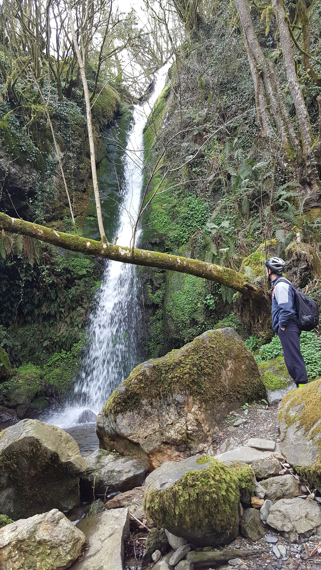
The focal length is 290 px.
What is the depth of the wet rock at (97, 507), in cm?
328.9
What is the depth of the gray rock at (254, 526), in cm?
212.7
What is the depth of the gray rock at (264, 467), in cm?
250.0
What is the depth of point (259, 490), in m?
2.309
